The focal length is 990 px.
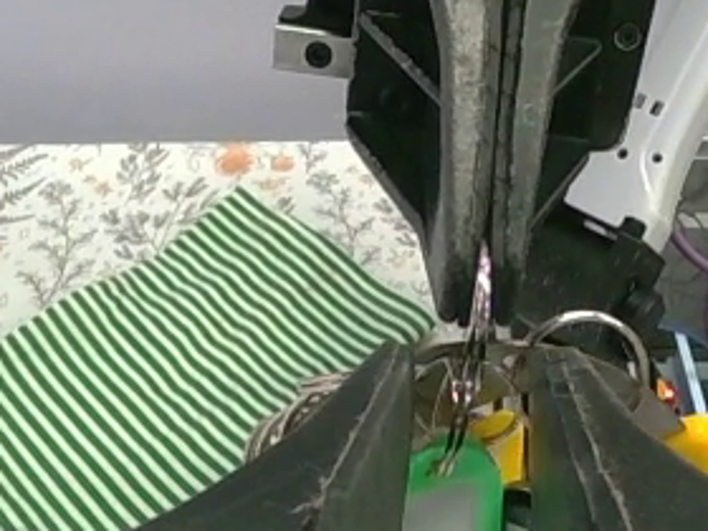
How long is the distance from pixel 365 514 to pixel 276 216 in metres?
0.650

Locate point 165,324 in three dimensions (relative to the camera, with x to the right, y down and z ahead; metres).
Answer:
(-0.120, 0.038, 0.666)

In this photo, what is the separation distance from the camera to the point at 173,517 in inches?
3.34

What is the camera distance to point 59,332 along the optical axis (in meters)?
0.655

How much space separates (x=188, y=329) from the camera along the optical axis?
26.09 inches

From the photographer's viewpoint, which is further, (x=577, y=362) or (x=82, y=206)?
(x=82, y=206)

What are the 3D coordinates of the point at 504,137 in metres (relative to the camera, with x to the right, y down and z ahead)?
(0.023, -0.019, 0.147)

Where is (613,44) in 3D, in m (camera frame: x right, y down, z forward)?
(0.054, -0.046, 0.199)

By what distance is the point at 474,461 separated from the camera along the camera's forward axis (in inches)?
5.69

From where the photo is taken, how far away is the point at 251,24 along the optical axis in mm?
801

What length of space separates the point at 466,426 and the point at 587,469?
53 mm

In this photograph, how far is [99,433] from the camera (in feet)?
1.993

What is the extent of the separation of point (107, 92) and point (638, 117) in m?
0.499

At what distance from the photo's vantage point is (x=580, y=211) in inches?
20.08

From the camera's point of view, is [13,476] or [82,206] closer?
[13,476]

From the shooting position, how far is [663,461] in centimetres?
9.3

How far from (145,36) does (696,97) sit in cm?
47.8

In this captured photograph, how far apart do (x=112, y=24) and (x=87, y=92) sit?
0.072 meters

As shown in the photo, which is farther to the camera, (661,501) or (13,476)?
(13,476)

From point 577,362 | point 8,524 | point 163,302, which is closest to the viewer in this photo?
point 577,362

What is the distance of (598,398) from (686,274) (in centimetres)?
61.5

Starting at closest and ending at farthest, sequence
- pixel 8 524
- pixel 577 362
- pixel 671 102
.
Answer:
pixel 577 362, pixel 671 102, pixel 8 524

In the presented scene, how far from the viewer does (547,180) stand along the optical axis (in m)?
0.191
